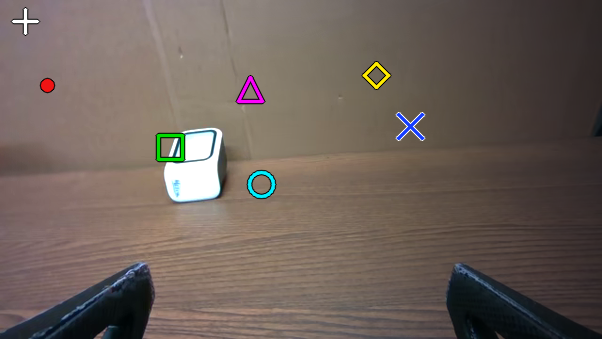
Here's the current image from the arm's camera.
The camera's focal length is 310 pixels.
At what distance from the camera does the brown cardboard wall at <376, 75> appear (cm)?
55.7
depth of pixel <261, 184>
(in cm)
55.0
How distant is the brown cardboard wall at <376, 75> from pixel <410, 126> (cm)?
12.0
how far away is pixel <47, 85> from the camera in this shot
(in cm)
63.0
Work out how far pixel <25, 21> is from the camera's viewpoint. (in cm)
57.5
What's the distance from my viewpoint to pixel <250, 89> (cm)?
59.2
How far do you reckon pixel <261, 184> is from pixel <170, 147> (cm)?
25.1
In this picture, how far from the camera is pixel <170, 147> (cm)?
66.4
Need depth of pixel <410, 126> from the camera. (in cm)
59.1
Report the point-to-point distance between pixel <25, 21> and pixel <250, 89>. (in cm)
44.4
